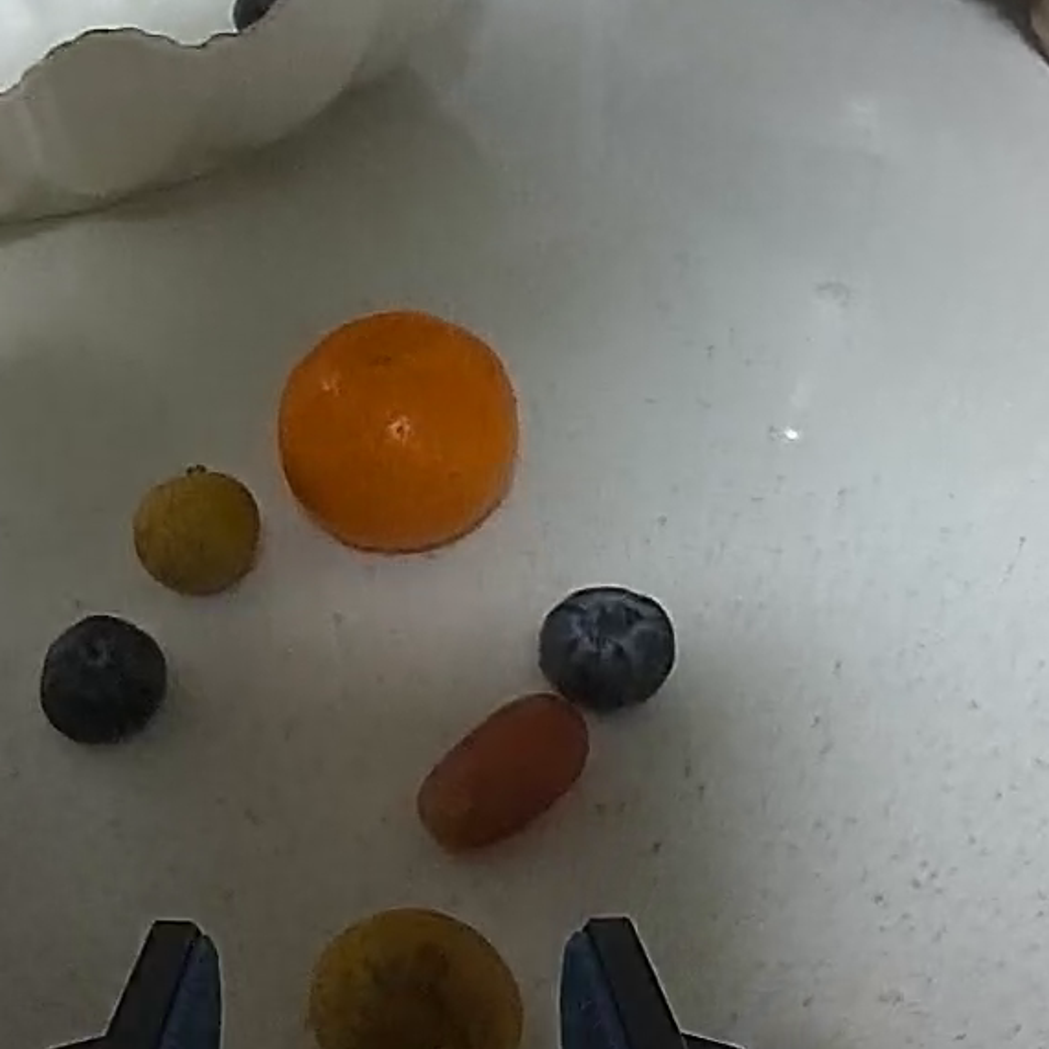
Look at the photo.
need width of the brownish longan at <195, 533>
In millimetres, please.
Somewhere near 24 millimetres.

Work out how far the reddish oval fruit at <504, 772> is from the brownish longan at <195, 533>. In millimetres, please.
Best guess: 72 millimetres.

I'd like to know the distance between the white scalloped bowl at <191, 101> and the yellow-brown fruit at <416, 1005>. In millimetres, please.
The distance is about 223 millimetres.

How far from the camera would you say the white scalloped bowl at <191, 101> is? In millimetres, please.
The camera is 258 millimetres from the white scalloped bowl at <191, 101>.

